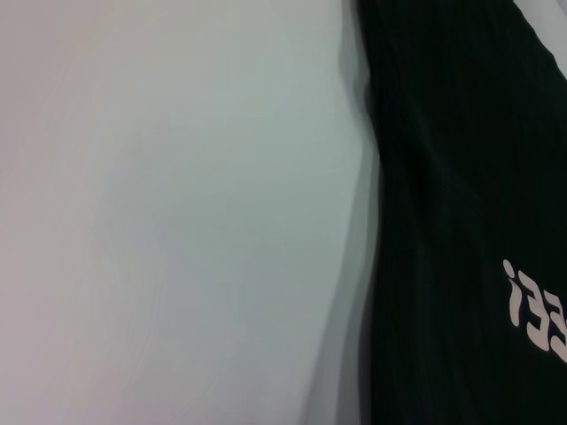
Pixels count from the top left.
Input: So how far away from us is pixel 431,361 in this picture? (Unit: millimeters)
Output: 250
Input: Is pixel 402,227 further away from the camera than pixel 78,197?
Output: Yes.
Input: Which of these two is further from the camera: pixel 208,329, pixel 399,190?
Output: pixel 399,190
